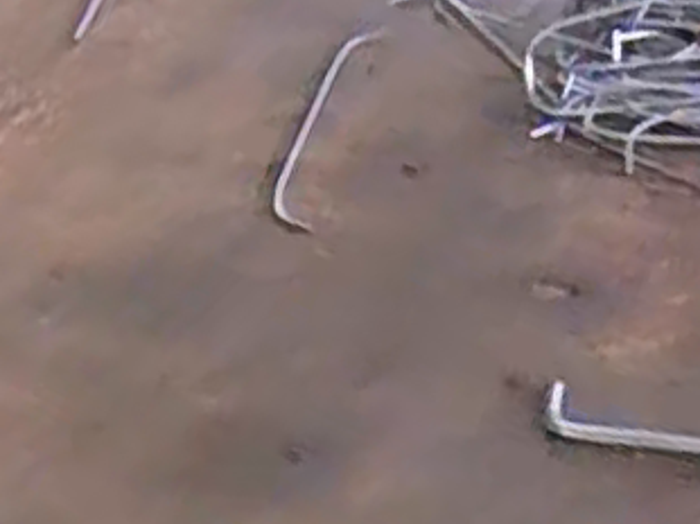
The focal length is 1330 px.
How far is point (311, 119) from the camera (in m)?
0.899
